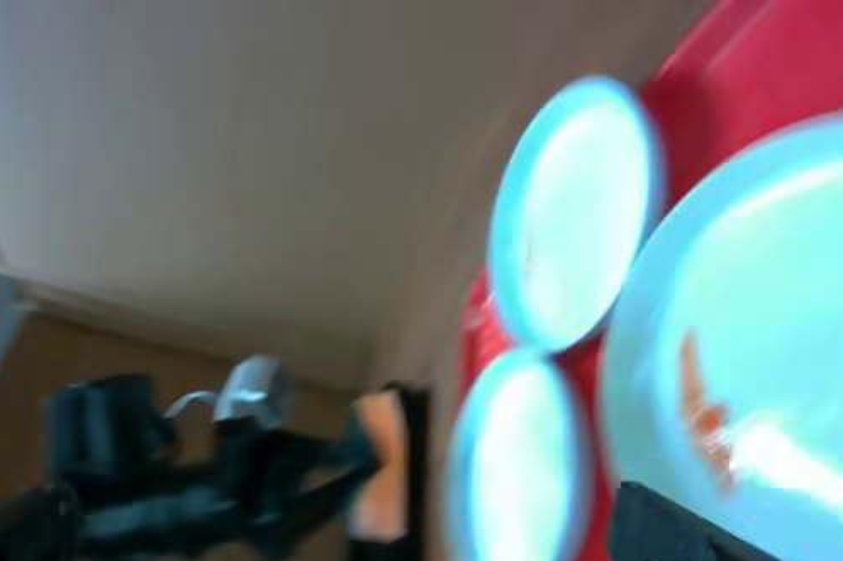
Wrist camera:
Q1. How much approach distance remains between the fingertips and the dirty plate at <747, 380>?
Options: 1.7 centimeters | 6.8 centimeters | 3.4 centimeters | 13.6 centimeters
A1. 13.6 centimeters

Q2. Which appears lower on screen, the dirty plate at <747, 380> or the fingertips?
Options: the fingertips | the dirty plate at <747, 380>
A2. the fingertips

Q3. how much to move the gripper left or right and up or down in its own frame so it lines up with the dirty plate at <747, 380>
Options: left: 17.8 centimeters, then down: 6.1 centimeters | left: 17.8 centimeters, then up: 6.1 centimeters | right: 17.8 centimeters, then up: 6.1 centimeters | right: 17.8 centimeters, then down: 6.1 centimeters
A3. right: 17.8 centimeters, then down: 6.1 centimeters

